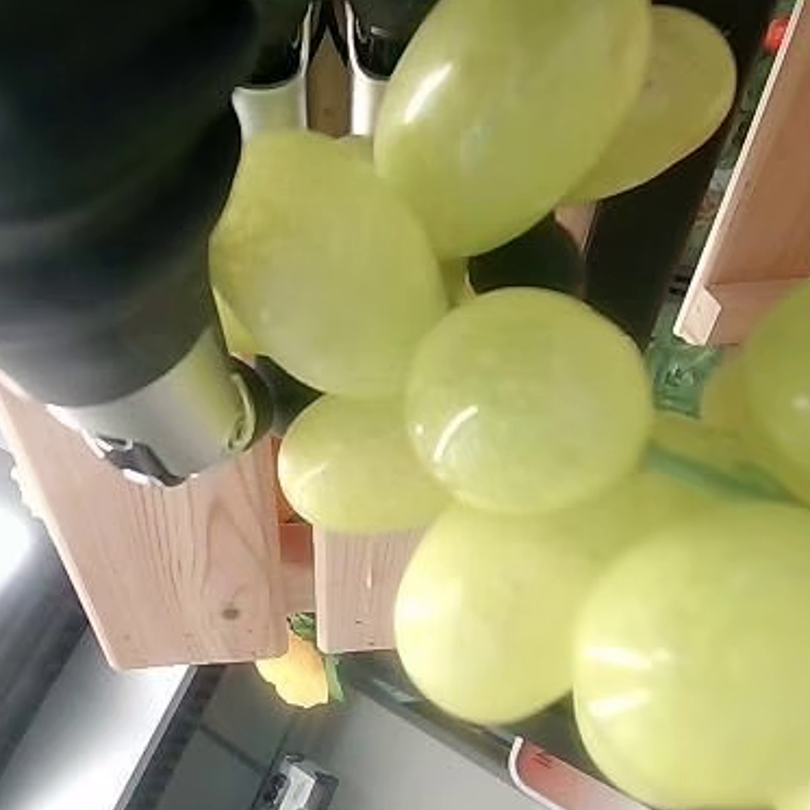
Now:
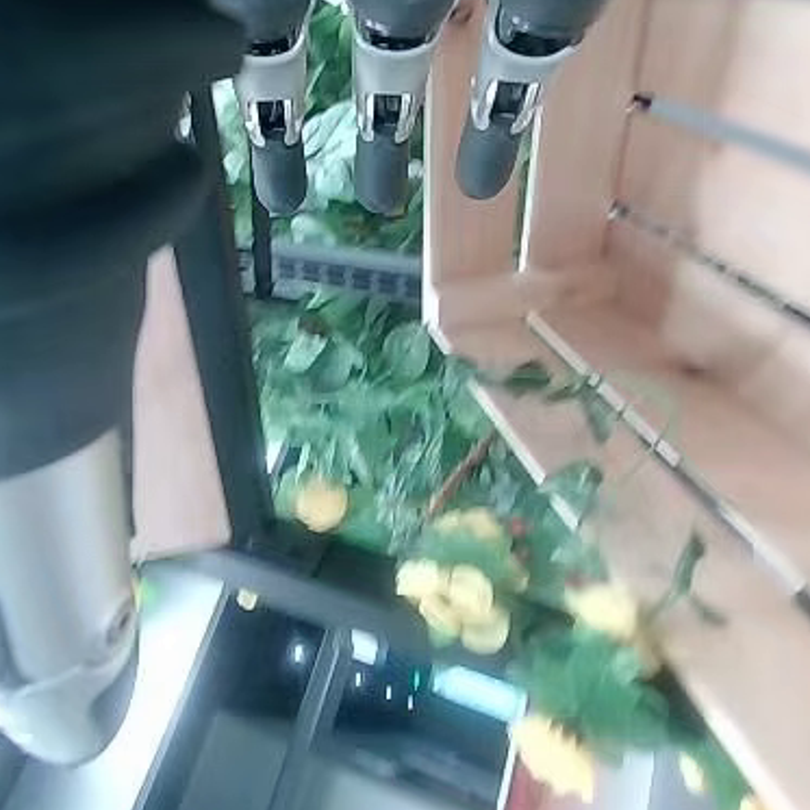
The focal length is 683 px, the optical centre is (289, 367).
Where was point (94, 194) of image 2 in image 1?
on the gripper
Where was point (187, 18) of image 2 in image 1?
on the gripper
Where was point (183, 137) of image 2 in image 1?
on the gripper
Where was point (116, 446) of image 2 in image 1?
on the gripper
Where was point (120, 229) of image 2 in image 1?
on the gripper
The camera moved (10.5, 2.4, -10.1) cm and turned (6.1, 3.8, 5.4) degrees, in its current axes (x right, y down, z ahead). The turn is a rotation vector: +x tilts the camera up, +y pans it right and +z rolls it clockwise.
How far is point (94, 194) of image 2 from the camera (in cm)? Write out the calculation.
In image 1: it moves with the camera, so can't triangulate
Estimated depth ≈ 5.8 cm
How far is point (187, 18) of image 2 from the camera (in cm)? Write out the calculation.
In image 1: it moves with the camera, so can't triangulate
Estimated depth ≈ 5.5 cm
